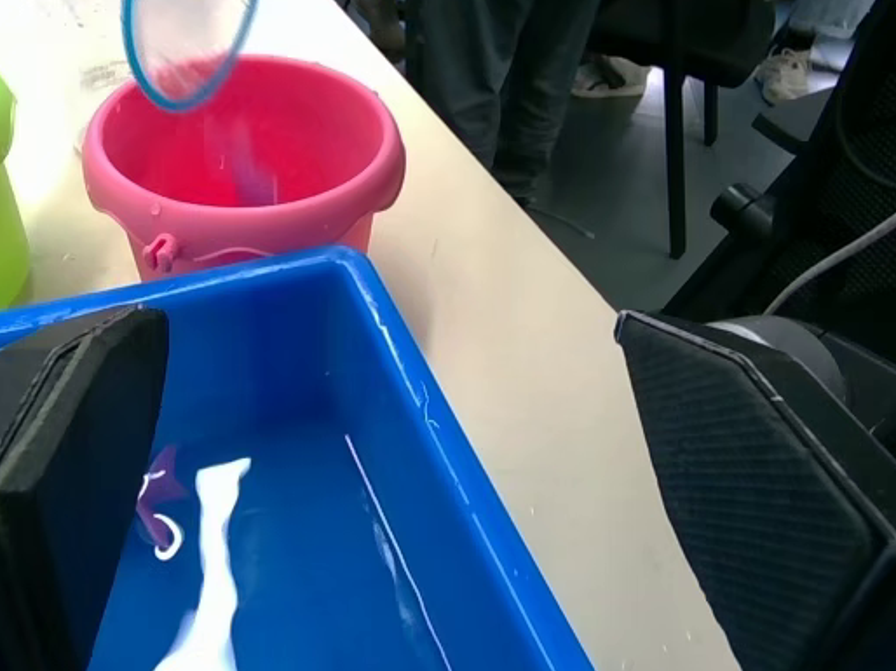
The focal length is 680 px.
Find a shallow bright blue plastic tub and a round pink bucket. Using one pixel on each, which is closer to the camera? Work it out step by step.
Shallow bright blue plastic tub: pixel (396, 595), depth: about 18.7 cm
Round pink bucket: pixel (288, 162), depth: about 29.0 cm
Depths: 18.7 < 29.0
Answer: shallow bright blue plastic tub
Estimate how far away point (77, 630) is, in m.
0.066
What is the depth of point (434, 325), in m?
0.293
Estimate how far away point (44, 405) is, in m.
0.063
